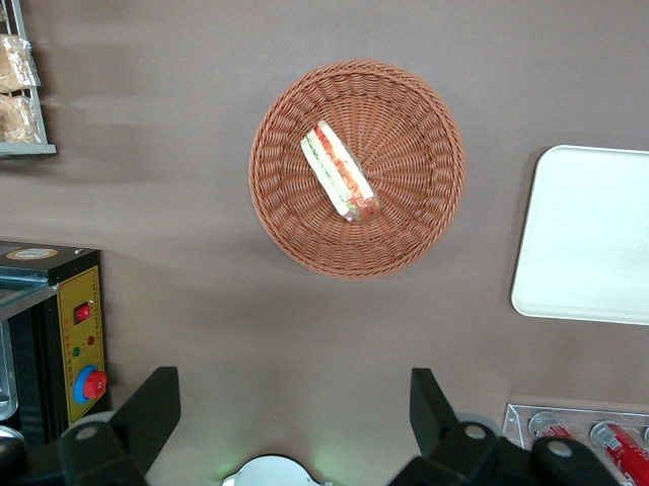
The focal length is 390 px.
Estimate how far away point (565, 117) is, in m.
0.560
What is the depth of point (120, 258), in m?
0.633
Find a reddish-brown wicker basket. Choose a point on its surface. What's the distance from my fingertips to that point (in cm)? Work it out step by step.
Where the fingertips would meet: pixel (298, 374), depth: about 16.3 cm
Reddish-brown wicker basket: pixel (400, 131), depth: about 55.5 cm
Ahead = object depth - fingertip depth = 55.5 - 16.3 = 39.2 cm
Right of the fingertips: about 11.5 cm
Down from the fingertips: about -21.8 cm
Total distance = sqrt(ahead^2 + right^2 + down^2) = sqrt(39.2^2 + 11.5^2 + (-21.8)^2) = 46.3 cm
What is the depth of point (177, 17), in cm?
54.5
